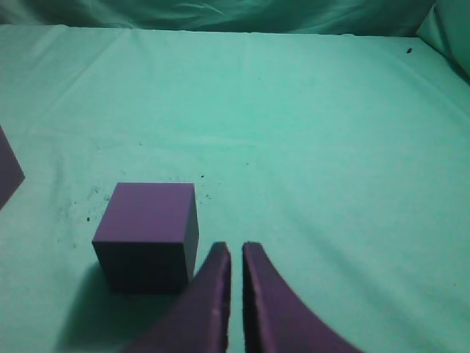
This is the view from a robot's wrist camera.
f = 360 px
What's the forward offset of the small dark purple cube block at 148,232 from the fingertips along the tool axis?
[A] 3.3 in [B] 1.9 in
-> A
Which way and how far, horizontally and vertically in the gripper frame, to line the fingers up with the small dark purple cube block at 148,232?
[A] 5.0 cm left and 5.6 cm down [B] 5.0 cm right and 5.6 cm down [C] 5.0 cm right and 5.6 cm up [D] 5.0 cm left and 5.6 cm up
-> A
